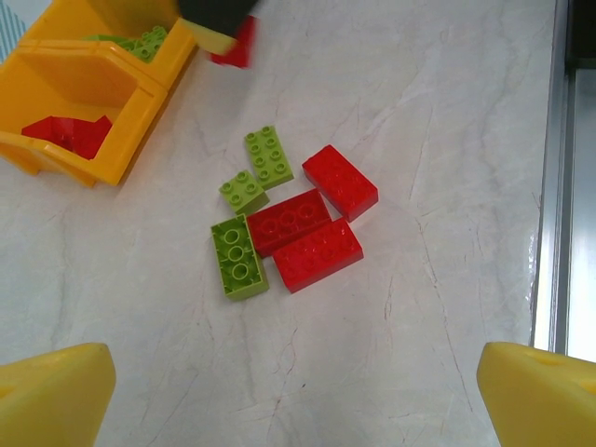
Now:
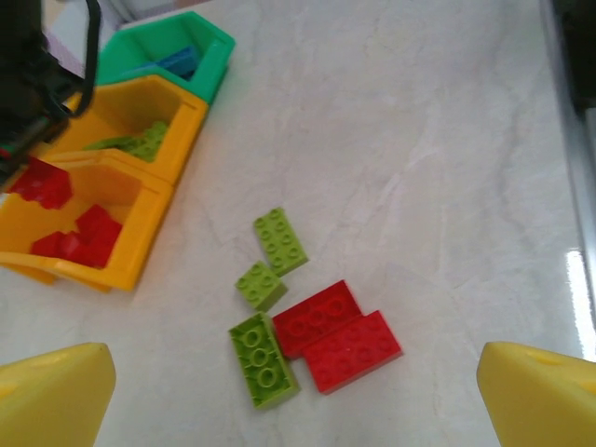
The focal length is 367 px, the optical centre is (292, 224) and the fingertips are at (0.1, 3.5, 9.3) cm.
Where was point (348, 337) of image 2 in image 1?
[315, 239]
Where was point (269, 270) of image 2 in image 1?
[254, 180]
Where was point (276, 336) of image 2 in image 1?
[252, 236]
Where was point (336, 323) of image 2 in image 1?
[306, 226]
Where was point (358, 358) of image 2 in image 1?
[322, 258]
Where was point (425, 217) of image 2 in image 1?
[407, 150]
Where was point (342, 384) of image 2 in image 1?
[305, 282]
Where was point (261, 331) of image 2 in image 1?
[241, 231]
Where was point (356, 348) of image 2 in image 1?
[322, 249]
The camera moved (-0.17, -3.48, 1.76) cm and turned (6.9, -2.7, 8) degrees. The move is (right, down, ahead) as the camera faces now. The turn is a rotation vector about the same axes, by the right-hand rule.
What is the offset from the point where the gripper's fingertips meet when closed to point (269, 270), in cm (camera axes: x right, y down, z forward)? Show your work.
Match in image 1: (254, 180)
Lens distortion: small
Corrected for the turn = (254, 180) rotated by (-6.9, 2.7, -8) degrees = (269, 229)
Parallax in y = 229 - 270 = -41 px
Pixels from centre = 229 - 224 = 5 px
Depth = (focal length · move down - pixels from centre · move ahead) / parallax = (367 · (-3.48) - 5 · 1.76) / (-41) = (-1277.16 - 8.8) / (-41) = -1285.96 / (-41) = 31.4 cm
Right of the camera = (x - centre x) · depth / focal length = (269 - 292) · 31.4 / 367 = -2.0 cm
Down from the camera = (y - centre y) · depth / focal length = (270 - 224) · 31.4 / 367 = 3.9 cm
Offset = (right, down, depth) - fingertips = (-2.0, 3.9, 31.4) - (0.1, 3.5, 9.3) = (-2.1, 0.4, 22.1) cm
Between the fingers? no
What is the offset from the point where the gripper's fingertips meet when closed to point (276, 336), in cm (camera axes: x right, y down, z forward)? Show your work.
Match in image 1: (252, 236)
Lens distortion: small
Corrected for the turn = (252, 236) rotated by (-6.9, 2.7, -8) degrees = (274, 285)
Parallax in y = 285 - 336 = -51 px
Pixels from centre = 285 - 224 = 61 px
Depth = (focal length · move down - pixels from centre · move ahead) / parallax = (367 · (-3.48) - 61 · 1.76) / (-51) = (-1277.16 - 107.36) / (-51) = -1384.52 / (-51) = 27.1 cm
Right of the camera = (x - centre x) · depth / focal length = (276 - 292) · 27.1 / 367 = -1.2 cm
Down from the camera = (y - centre y) · depth / focal length = (336 - 224) · 27.1 / 367 = 8.3 cm
Offset = (right, down, depth) - fingertips = (-1.2, 8.3, 27.1) - (0.1, 3.5, 9.3) = (-1.3, 4.8, 17.8) cm
Between the fingers? no
